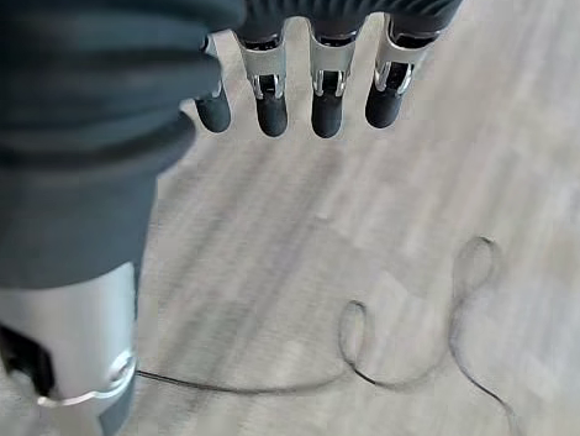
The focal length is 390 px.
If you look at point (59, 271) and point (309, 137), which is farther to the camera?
point (309, 137)

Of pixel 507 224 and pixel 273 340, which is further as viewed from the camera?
pixel 507 224

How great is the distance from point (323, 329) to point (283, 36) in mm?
629

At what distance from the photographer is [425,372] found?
2.634 ft

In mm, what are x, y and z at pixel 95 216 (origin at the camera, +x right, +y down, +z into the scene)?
(-32, 0, 66)

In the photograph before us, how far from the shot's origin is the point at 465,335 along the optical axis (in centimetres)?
85.4

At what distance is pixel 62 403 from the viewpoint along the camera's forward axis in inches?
3.32

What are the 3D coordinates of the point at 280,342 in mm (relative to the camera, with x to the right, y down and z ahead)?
(-16, 211, 657)

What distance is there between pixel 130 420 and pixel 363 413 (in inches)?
16.16

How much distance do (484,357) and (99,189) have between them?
0.99m

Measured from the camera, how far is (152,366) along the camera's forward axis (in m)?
0.57

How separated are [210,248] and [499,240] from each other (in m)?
0.68

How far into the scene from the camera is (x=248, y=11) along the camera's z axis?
0.08m

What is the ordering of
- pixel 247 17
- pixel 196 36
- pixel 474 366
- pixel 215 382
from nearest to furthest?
pixel 196 36, pixel 247 17, pixel 215 382, pixel 474 366

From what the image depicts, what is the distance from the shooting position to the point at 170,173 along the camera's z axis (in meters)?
0.59

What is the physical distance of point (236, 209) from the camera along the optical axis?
63.3cm

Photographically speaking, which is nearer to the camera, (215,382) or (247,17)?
(247,17)

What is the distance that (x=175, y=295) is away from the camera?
0.58 metres

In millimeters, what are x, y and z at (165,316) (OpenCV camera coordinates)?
(-183, 145, 576)

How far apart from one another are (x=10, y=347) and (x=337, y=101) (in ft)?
0.45

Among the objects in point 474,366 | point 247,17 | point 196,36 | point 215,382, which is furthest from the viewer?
point 474,366

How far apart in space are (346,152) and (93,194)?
0.70 m

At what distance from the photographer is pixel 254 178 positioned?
0.65 meters
